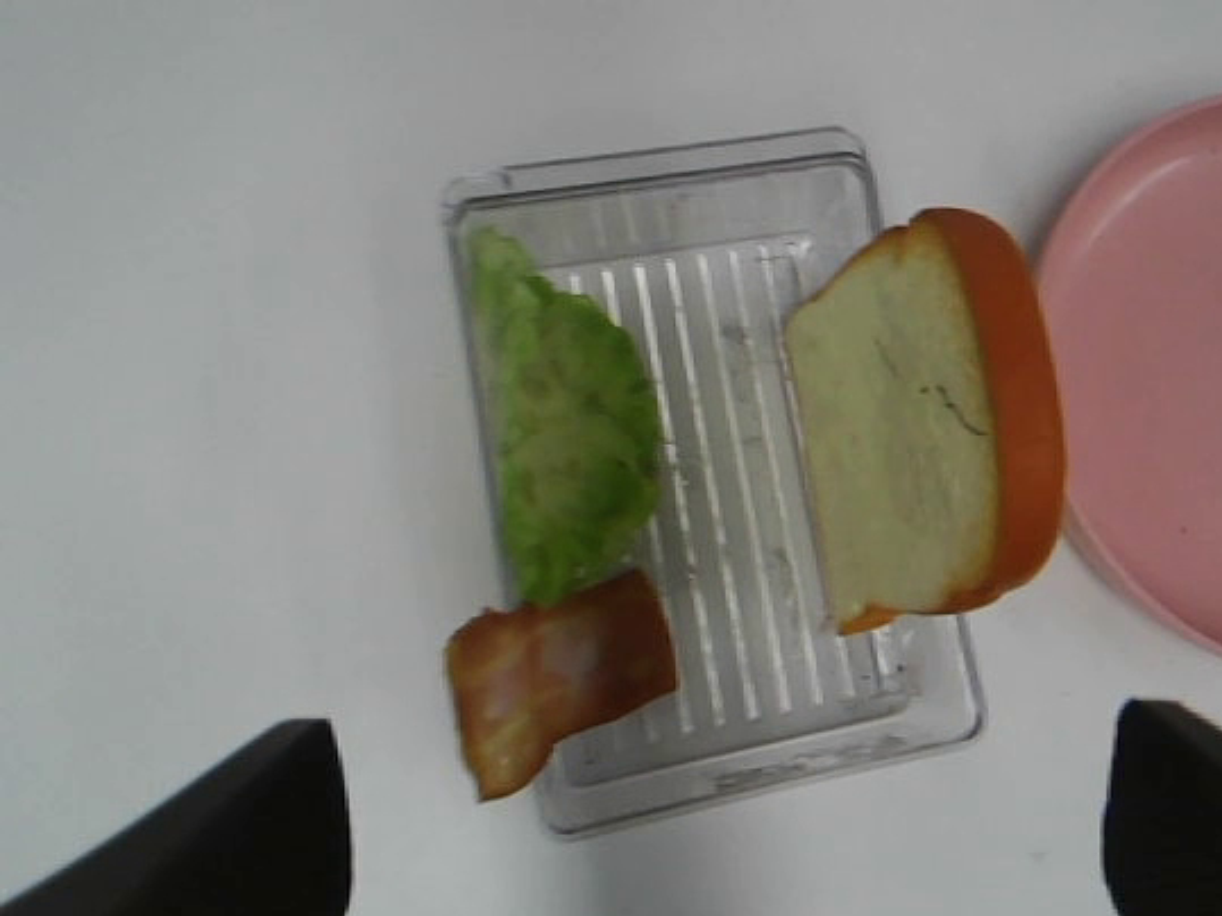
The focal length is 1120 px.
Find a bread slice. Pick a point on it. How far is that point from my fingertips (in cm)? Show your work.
Where the fingertips would meet: at (720, 788), depth ≈ 12.1 cm
Bread slice: at (919, 352), depth ≈ 28.5 cm
Ahead = object depth - fingertip depth = 28.5 - 12.1 = 16.4 cm
Right of the fingertips ≈ 5.0 cm
Down from the fingertips ≈ -6.8 cm
Straight-line distance = √(ahead² + right² + down²) = √(16.4² + 5.0² + (-6.8)²) = 18.4 cm
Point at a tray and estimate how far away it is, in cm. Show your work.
Position in the image: (703, 239)
Edge pixels: (635, 155), (768, 785)
Apparent size = √((768 - 635)² + (785 - 155)²) = 644 px
Real size ≈ 20.5 cm
Distance from the camera = focal length × real size / apparent size = 1120 × 20.5 / 644 = 35.7 cm
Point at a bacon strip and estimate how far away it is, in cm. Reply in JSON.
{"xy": [506, 651], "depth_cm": 29.2}
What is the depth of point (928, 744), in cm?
37.7
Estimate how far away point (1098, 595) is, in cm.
39.5
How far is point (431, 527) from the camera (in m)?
0.36
